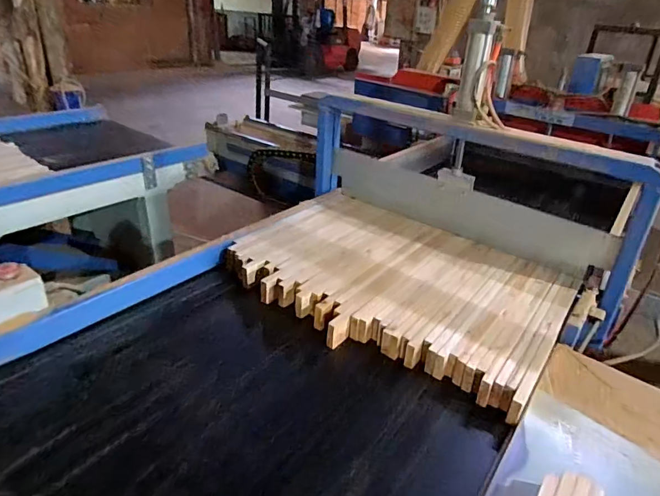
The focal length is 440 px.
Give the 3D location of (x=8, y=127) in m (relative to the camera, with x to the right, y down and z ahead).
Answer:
(-1.369, -0.516, 1.991)

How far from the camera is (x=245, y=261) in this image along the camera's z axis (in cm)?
112.6

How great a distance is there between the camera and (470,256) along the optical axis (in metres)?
1.183

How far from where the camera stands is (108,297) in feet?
3.288

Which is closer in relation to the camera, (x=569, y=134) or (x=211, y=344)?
(x=211, y=344)

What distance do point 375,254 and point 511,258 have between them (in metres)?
0.372

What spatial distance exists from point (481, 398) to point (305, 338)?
0.380 metres

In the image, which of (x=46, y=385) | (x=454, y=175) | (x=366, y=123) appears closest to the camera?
(x=46, y=385)

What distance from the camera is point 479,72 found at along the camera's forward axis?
1067 millimetres

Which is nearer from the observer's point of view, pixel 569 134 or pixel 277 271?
pixel 277 271

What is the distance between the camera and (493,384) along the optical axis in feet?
2.627

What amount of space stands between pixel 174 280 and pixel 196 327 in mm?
157

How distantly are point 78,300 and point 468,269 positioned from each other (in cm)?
88.5

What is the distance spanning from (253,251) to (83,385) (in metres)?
0.461

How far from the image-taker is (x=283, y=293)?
3.431ft

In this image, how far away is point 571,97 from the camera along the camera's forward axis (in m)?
1.818

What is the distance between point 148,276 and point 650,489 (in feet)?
3.396

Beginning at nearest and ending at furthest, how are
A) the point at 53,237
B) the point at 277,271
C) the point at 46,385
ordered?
the point at 46,385 < the point at 277,271 < the point at 53,237

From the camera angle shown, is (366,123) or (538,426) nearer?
(538,426)

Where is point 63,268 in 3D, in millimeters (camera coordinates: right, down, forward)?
(-1219, 92, 2156)

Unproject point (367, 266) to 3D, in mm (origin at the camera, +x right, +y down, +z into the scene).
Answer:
(97, 45, 1117)

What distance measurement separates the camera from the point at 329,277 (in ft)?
3.459

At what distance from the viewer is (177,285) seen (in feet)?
3.560
